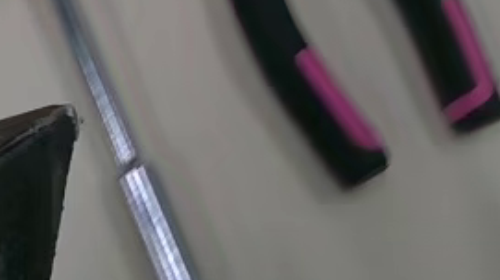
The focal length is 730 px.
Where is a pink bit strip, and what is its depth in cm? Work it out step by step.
Position in the image: (347, 116)
Edges: (299, 52), (372, 149)
Apparent size = √((372 − 299)² + (149 − 52)²) = 121 px
Actual size ≈ 2.7 cm
Depth = focal length × actual size / apparent size = 730 × 2.7 / 121 = 16.3 cm
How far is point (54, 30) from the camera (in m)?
0.17
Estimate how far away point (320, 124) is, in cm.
16.0
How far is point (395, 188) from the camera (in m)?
0.17
